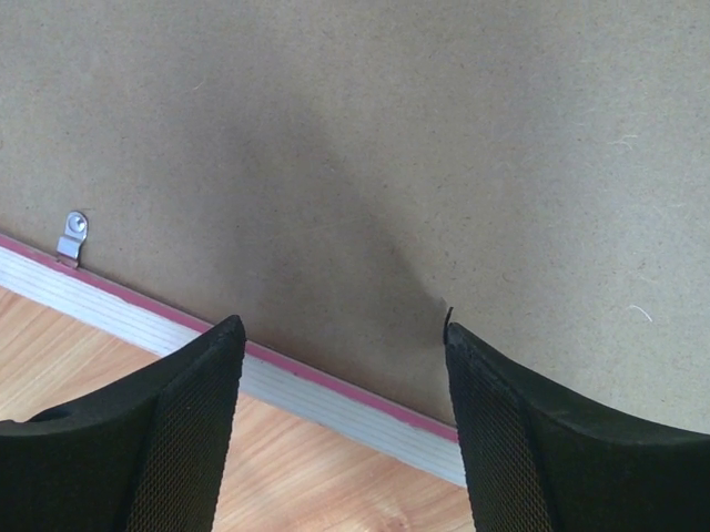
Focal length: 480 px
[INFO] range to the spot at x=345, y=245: 5.9 in
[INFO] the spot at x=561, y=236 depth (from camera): 5.6 in
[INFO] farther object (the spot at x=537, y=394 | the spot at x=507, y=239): the spot at x=507, y=239
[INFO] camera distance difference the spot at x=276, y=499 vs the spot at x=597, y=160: 1.9 in
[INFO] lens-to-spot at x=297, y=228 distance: 5.9 in
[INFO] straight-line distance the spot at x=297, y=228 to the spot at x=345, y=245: 0.6 in
